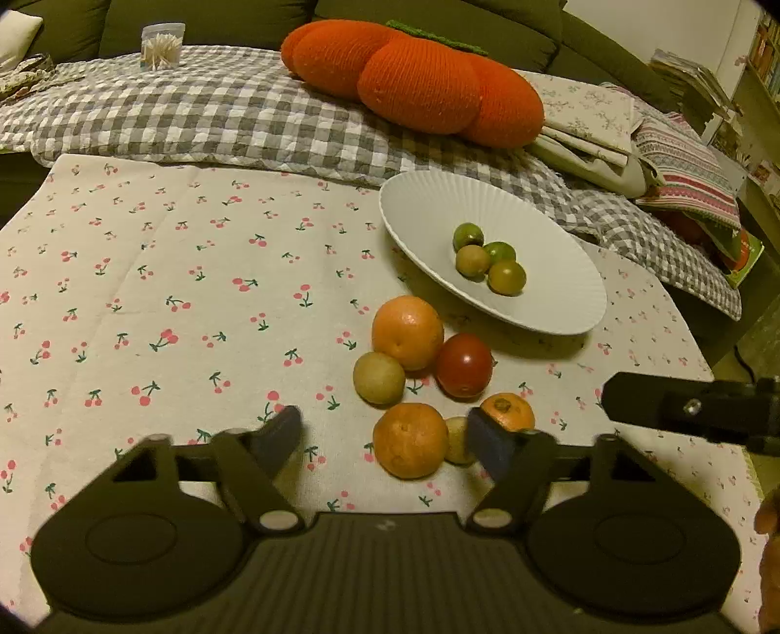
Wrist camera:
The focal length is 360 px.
Along the viewing direction, how far away is the red tomato at column 464, row 362? (in metres) No need to be exact. Format: JSON

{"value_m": 0.20}

I'm about to grab the orange at column 407, row 331. How wide is it? (in metres) No need to be exact. Format: JSON

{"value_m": 0.04}

To pick up the yellowish-brown round fruit at column 378, row 375, how wide is it across? (in metres) No need to be exact. Format: JSON

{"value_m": 0.03}

Would you mind estimating how wide the red tomato at column 464, row 362 is? (in metres) No need to be exact. Format: JSON

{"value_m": 0.03}

Along the viewing direction, how far away is the orange at column 407, row 331? (in metres) No need to be exact. Format: JSON

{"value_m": 0.19}

